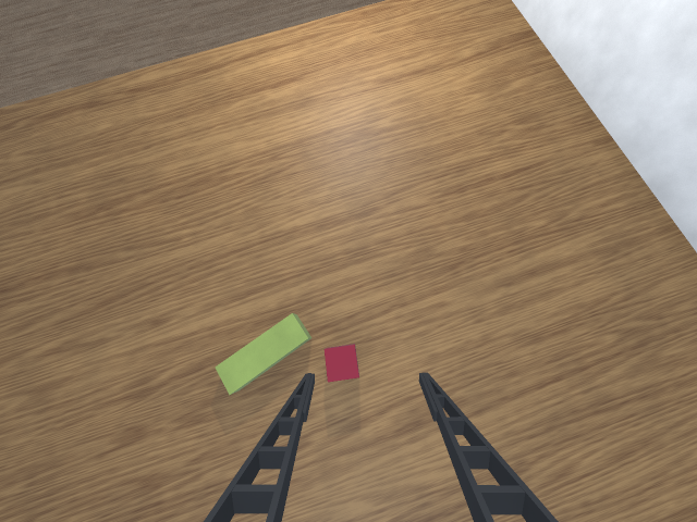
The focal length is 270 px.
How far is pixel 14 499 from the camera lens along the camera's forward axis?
28.6 centimetres

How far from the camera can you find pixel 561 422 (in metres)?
0.288

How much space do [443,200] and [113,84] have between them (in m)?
0.556

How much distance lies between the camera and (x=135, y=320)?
0.333 meters

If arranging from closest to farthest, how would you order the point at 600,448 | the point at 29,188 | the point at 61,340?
the point at 600,448 → the point at 61,340 → the point at 29,188

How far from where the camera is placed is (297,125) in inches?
15.86

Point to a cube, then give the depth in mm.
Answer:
[341,362], 280 mm

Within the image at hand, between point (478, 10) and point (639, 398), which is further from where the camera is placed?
point (478, 10)

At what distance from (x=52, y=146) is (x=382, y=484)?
0.646 metres

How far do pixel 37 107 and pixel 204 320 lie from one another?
0.464 m

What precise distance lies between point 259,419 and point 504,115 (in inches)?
20.46

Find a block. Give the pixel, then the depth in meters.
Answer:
(263,353), 0.293 meters

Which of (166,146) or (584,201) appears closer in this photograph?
(584,201)

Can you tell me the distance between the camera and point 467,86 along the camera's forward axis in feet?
1.351

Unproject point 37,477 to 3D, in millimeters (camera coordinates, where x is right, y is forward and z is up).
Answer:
(-336, 290, -235)

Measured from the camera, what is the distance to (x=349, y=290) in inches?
13.13

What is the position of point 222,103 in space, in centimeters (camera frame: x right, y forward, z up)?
(-19.6, 41.9, 24.6)

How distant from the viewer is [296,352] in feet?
1.036

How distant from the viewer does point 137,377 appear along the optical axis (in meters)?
0.314
